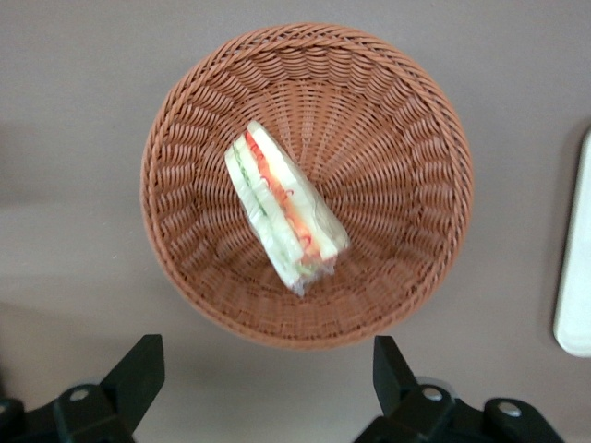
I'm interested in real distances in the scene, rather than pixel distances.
Between point x=371, y=348 and point x=355, y=293, the distance is 0.09 m.
From the viewpoint of this photo, the basket seen at x=406, y=138 is 0.34 m away.
Between the sandwich seen at x=282, y=212 and point x=89, y=388, the one that comes first in depth is point x=89, y=388.
Of point x=355, y=293 and point x=211, y=56, the one in front from the camera's view is point x=211, y=56.
The camera sees point x=227, y=209 at a depth of 0.36 m.
The distance from the camera to point x=319, y=388 is 0.44 m.
Point x=371, y=348 lies at roughly 0.42 m from the camera.
The scene depth at point x=409, y=386 is 0.11 m.
